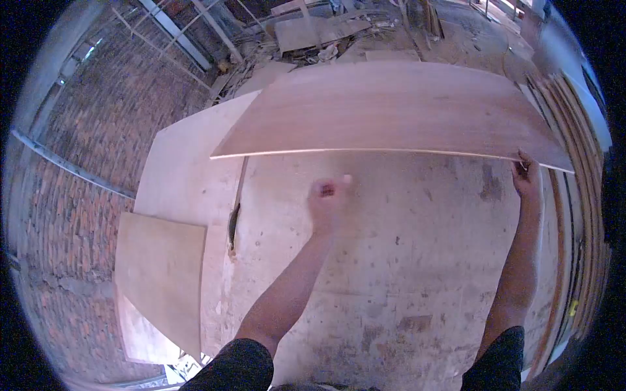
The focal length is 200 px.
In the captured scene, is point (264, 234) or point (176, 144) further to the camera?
point (176, 144)

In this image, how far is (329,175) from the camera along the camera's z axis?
1.969 ft

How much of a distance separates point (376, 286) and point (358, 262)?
0.083 meters

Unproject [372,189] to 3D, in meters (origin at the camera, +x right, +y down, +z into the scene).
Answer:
(0.173, -0.023, 0.547)

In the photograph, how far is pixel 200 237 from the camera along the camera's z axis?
2.239 feet

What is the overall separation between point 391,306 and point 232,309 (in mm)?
509

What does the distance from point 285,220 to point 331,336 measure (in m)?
0.373

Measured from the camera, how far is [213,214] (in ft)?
2.280

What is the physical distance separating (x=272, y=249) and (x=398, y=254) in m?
0.366

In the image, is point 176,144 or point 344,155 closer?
point 344,155

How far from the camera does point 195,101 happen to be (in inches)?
85.69

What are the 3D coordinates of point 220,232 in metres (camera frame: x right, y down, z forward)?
(-0.325, 0.125, 0.665)

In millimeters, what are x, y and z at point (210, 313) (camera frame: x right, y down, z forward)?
(-373, 433, 586)

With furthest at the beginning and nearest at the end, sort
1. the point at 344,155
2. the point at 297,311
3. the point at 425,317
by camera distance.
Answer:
the point at 344,155, the point at 425,317, the point at 297,311

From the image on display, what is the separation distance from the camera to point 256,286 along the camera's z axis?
571 mm

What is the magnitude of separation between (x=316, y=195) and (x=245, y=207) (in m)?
0.343

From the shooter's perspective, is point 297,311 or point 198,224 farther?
point 198,224

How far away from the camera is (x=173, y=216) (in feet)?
2.573

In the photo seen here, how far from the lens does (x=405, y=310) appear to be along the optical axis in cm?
41.8

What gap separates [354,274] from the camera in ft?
1.622

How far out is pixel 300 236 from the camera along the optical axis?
0.584 meters

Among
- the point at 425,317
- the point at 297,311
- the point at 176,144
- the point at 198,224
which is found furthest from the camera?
the point at 176,144

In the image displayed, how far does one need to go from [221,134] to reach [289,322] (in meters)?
0.733
